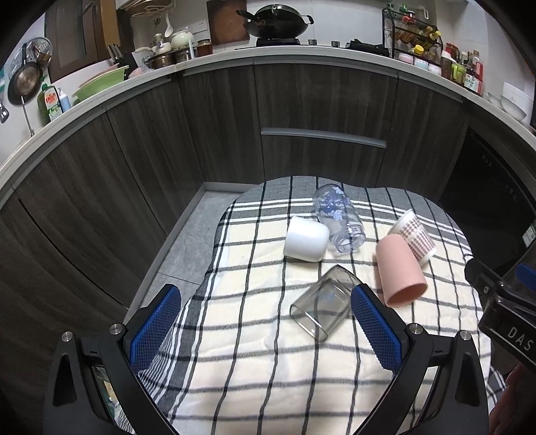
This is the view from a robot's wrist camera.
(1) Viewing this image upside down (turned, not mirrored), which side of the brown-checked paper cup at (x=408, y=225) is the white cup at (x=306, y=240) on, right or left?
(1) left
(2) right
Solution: 2
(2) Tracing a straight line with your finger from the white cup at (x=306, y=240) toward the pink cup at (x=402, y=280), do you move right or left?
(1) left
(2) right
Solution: 2
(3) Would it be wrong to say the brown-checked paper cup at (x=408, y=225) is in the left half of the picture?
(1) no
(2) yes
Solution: 2
